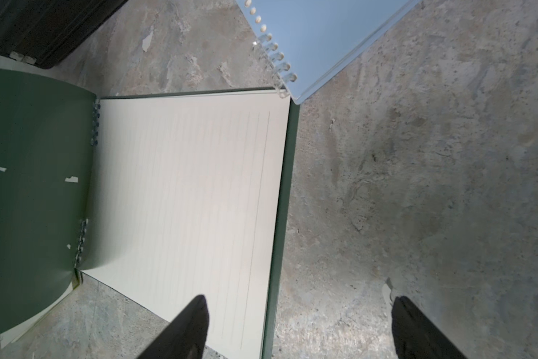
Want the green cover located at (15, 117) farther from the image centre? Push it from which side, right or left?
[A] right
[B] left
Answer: [A] right
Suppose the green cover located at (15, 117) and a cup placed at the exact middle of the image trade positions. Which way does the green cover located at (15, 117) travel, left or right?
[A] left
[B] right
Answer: [B] right
